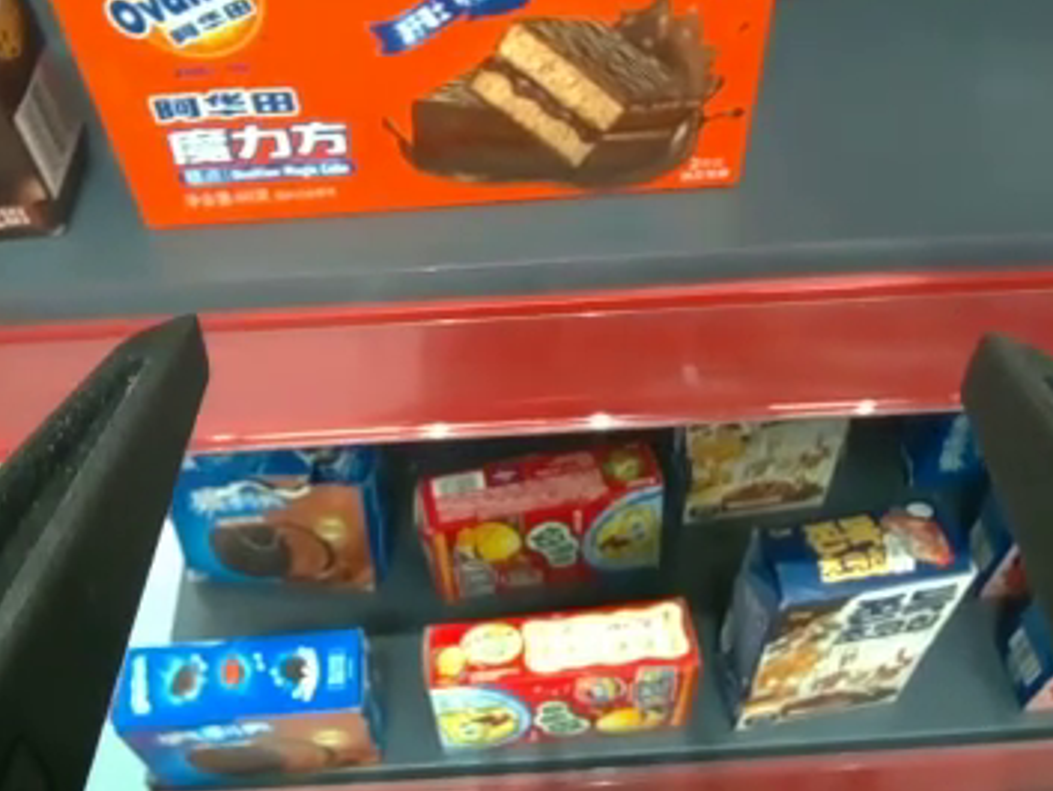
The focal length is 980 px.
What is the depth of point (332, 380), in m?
0.26
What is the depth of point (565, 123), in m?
0.25
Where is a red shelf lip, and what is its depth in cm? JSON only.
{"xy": [821, 344], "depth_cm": 25.2}
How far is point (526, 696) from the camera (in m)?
0.52
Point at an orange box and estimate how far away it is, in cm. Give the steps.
Position in the image: (371, 34)
Edge pixels: (73, 46), (762, 46)
Size in pixels = 762 - 73 = 689 px
Real size ≈ 16.4 cm
Depth = focal length * real size / size in pixels = 980 * 16.4 / 689 = 23.3 cm
